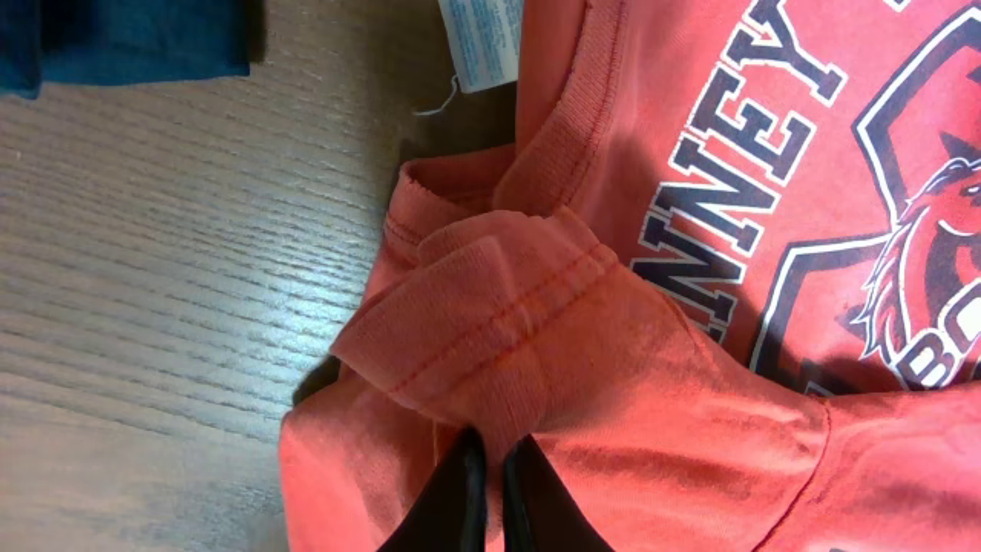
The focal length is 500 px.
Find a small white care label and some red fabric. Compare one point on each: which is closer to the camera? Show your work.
Small white care label: at (468, 28), depth ≈ 14.4 cm
Red fabric: at (791, 292), depth ≈ 18.6 cm
Compare the depths: 14.4 < 18.6
Answer: small white care label
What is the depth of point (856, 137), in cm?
17.2
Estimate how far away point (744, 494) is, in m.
0.196
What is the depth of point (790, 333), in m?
0.192
